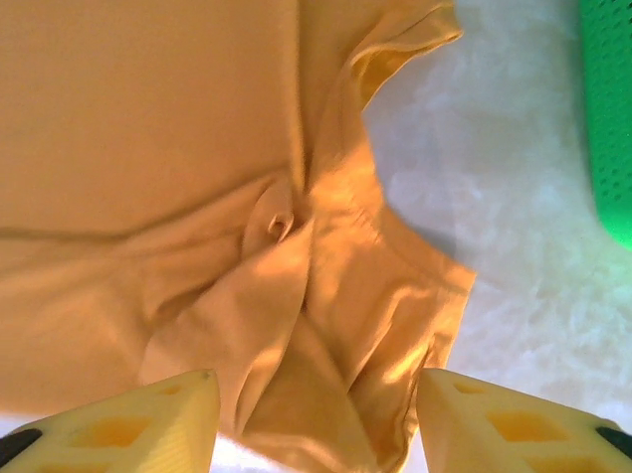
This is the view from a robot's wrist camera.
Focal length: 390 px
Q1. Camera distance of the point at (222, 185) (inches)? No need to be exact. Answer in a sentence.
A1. Along the camera's viewing axis, the point at (222, 185) is 9 in out.

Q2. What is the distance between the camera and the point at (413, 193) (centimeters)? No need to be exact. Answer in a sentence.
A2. From where the picture was taken, the point at (413, 193) is about 24 cm away.

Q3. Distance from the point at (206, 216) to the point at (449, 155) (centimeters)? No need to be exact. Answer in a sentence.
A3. The actual distance between the point at (449, 155) and the point at (206, 216) is close to 16 cm.

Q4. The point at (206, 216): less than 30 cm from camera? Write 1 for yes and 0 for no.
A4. 1

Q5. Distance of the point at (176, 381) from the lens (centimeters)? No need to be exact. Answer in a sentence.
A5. The z-distance from the camera to the point at (176, 381) is 8 cm.

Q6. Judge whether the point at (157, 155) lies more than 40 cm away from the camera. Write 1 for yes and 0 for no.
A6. 0

